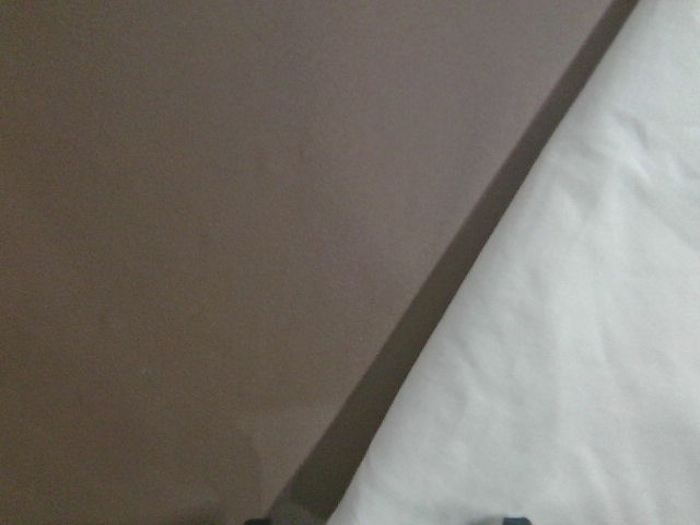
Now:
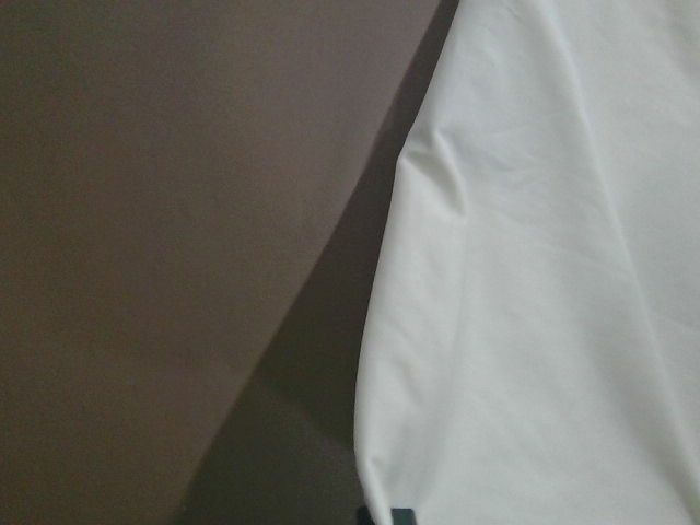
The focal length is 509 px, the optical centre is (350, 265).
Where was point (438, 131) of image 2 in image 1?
[597, 119]
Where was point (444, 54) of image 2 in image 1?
[621, 24]
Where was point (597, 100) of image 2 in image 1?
out of view
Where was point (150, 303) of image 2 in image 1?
[191, 267]
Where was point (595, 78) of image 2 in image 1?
out of view
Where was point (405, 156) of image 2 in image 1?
[551, 143]
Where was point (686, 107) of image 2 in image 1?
out of view
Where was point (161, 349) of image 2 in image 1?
[193, 329]
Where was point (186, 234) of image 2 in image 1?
[254, 187]
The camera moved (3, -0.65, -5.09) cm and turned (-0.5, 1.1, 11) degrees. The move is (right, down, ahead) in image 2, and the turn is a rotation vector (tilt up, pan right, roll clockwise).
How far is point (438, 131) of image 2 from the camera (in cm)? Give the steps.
Same point in image 1: (597, 119)
Lens distortion: small
Without the rotation = (597, 119) rotated by (0.5, -1.1, -11) degrees = (553, 72)
Shift in x = 553 − 438 = 115 px
Pixels from centre = 553 − 350 = 203 px
Depth = (focal length × move right − pixels from centre × move ahead) ÷ shift = (509 × 3 − 203 × (-5.09)) ÷ 115 = (1527 − (-1033.27)) ÷ 115 = 2560.27 ÷ 115 = 22.3 cm
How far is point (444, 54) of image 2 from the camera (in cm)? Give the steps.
Same point in image 1: (621, 24)
Lens distortion: small
Without the rotation = (621, 24) rotated by (0.5, -1.1, -11) degrees = (559, -25)
Shift in x = 559 − 444 = 115 px
Pixels from centre = 559 − 350 = 209 px
Depth = (focal length × move right − pixels from centre × move ahead) ÷ shift = (509 × 3 − 209 × (-5.09)) ÷ 115 = (1527 − (-1063.81)) ÷ 115 = 2590.81 ÷ 115 = 22.5 cm
